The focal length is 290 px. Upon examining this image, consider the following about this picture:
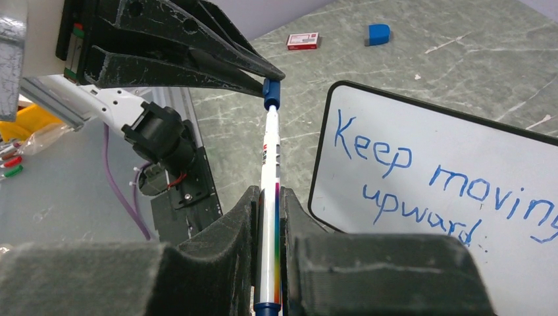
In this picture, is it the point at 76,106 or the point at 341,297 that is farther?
the point at 76,106

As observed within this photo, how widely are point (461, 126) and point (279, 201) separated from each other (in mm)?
223

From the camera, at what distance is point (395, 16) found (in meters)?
0.636

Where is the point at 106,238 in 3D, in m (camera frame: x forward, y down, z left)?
(0.528, 0.153, 0.332)

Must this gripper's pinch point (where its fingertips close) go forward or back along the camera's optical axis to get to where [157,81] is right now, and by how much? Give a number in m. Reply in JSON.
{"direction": "forward", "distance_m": 0.025}

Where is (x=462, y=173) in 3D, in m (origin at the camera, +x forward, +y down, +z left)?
(0.284, 0.017, -0.178)

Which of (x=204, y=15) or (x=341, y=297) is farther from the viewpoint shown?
(x=204, y=15)

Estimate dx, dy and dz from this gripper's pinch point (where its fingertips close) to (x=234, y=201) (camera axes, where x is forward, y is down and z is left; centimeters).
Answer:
(35.6, 6.0, 8.2)

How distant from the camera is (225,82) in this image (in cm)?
19.9

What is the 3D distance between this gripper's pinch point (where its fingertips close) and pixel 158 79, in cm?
10.0

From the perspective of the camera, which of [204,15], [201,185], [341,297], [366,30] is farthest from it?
[366,30]

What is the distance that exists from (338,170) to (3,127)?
83.0cm

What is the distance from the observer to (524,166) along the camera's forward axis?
251 millimetres

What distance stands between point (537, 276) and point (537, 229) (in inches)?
2.08

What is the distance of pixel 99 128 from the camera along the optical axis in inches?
27.21

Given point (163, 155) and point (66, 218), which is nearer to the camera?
point (163, 155)

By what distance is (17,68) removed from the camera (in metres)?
0.102

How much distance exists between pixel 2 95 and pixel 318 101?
50.3 cm

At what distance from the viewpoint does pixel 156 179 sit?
56.3 centimetres

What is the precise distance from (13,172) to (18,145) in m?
0.081

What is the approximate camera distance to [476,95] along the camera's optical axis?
0.491 m

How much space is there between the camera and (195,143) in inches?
23.17

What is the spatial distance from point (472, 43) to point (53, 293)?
69.0 cm

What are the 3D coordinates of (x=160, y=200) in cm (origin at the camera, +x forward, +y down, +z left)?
(53.9, 8.3, 23.5)

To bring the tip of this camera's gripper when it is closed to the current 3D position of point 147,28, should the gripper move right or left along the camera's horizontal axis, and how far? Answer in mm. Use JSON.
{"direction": "left", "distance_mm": 66}

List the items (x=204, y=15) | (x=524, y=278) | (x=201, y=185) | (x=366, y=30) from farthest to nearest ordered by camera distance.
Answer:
(x=366, y=30), (x=201, y=185), (x=524, y=278), (x=204, y=15)

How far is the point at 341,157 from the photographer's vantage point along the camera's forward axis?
0.362m
